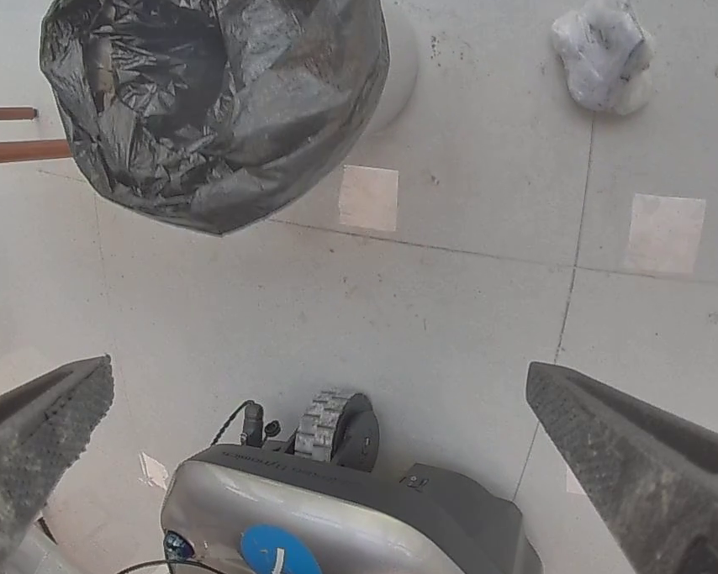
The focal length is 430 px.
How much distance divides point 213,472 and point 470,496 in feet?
1.03

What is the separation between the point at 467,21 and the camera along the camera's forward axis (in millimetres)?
392

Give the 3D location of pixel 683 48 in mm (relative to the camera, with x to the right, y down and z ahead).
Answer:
(329, -209, 328)

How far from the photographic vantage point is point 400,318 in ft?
1.87

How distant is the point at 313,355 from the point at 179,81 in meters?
0.44

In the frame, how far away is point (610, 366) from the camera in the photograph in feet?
1.61

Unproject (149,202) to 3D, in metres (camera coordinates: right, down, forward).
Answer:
(-0.153, -0.055, 0.292)

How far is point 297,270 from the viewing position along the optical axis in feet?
1.98

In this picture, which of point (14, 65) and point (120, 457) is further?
point (120, 457)

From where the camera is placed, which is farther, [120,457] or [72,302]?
[120,457]

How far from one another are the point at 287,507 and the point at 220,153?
363 mm

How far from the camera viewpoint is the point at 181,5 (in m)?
0.27

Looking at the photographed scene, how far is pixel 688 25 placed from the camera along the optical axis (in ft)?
1.04

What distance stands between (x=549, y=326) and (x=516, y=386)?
0.09m

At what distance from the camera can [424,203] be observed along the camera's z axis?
497 millimetres

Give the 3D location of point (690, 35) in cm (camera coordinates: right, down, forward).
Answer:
(33.6, -21.9, 32.0)

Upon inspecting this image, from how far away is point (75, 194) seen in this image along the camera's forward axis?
75.4 centimetres

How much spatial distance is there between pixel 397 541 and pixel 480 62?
483mm

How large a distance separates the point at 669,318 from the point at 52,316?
4.048 ft

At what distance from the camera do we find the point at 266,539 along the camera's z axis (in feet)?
1.50

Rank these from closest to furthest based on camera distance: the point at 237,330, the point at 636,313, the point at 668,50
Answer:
the point at 668,50
the point at 636,313
the point at 237,330

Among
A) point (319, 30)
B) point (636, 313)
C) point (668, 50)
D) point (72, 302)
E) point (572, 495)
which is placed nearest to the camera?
point (319, 30)
